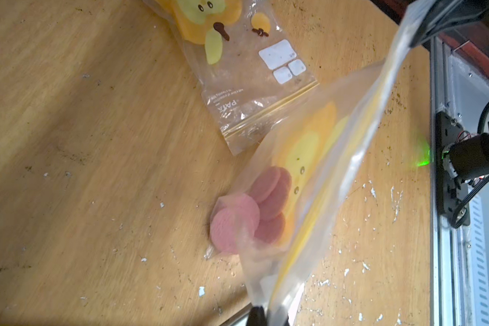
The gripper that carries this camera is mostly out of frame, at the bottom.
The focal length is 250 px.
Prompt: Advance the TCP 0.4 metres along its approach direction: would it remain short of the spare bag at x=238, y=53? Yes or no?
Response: No.

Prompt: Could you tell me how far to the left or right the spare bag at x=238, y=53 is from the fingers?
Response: Left: 0.03 metres.

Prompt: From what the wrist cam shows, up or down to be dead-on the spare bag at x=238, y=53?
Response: Up.

